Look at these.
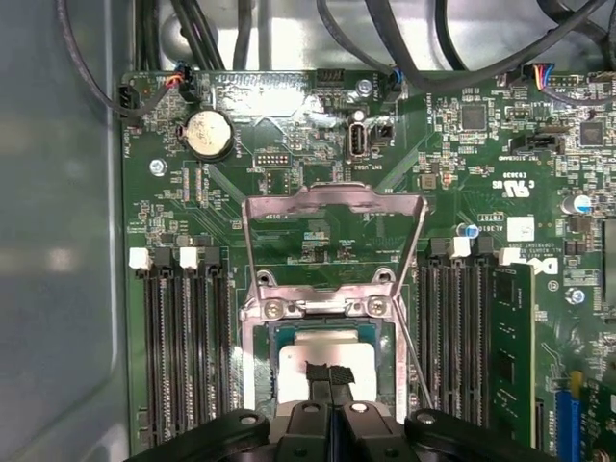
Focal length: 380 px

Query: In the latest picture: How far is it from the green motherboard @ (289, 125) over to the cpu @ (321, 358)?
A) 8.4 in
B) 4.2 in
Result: B
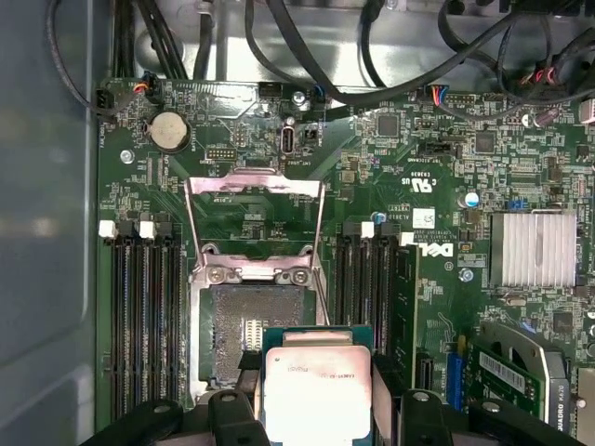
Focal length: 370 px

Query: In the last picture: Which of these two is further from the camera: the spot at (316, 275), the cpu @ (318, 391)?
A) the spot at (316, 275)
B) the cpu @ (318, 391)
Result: A
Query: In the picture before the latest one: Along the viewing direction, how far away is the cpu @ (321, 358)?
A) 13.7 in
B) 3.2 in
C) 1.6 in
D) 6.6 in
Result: D
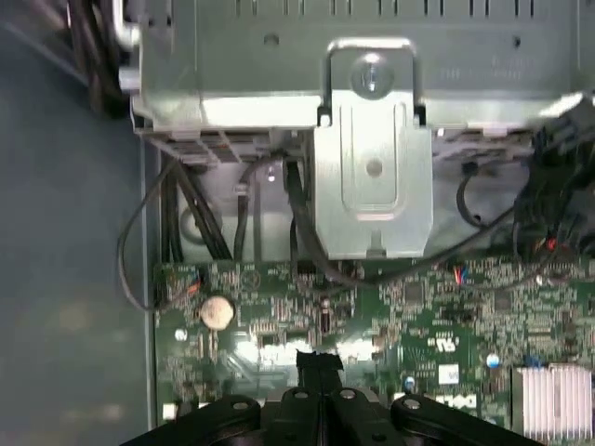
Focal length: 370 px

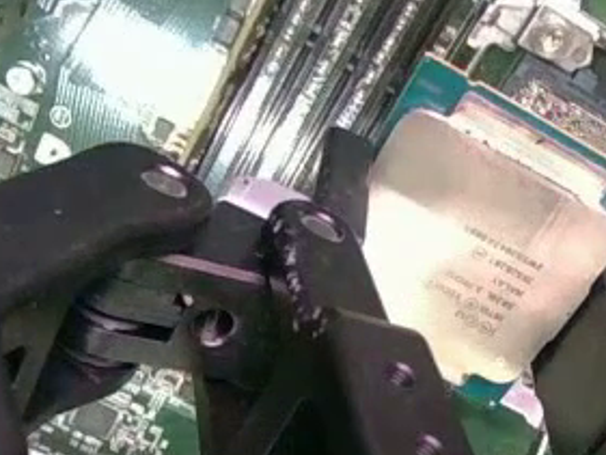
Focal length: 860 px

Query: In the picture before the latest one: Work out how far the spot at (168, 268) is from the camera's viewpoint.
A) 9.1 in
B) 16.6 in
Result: A
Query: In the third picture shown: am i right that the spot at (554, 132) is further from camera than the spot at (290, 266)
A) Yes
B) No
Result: B
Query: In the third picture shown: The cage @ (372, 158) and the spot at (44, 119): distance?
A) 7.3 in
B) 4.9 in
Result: B
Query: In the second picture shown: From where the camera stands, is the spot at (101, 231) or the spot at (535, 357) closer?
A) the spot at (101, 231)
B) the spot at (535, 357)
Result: B
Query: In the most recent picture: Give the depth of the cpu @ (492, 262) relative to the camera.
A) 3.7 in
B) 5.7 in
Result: B
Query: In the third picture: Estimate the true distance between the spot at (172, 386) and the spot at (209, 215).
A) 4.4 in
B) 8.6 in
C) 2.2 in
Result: A
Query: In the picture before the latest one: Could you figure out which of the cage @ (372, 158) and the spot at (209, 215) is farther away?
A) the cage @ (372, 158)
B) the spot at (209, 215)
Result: B
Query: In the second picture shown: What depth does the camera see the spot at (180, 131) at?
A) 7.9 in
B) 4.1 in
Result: A
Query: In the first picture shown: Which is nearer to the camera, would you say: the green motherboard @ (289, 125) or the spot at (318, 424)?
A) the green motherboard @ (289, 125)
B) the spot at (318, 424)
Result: B
